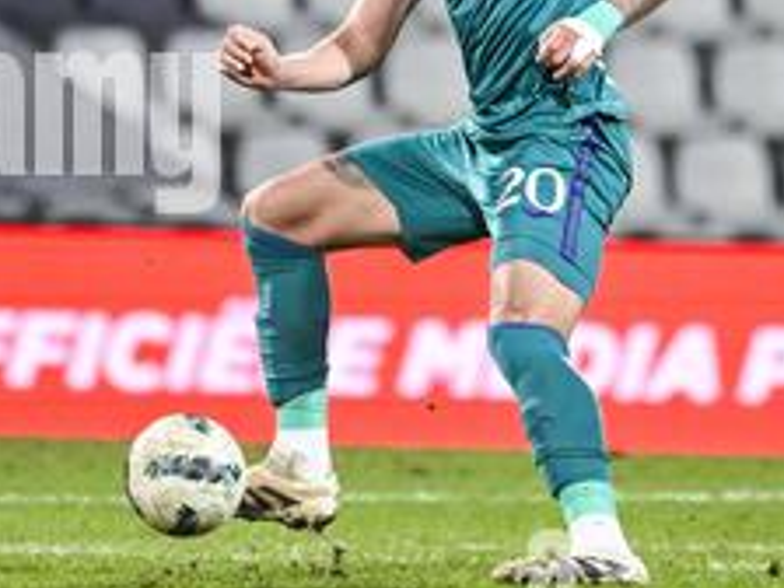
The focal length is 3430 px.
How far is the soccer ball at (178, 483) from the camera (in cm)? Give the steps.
Opposite edges: (185, 412), (185, 537)
Actual size: about 29.1 cm
Size in pixels = 537 - 412 = 125 px
Depth = focal length * actual size / size in pixels = 3430 * 29.1 / 125 = 798.5 cm
